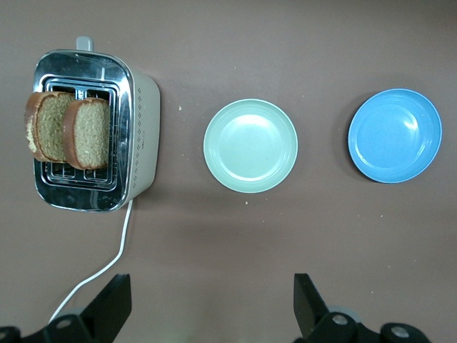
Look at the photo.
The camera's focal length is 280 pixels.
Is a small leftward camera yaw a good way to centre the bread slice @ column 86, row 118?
yes
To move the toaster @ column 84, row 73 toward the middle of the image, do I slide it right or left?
right
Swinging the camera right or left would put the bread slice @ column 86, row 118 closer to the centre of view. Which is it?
left
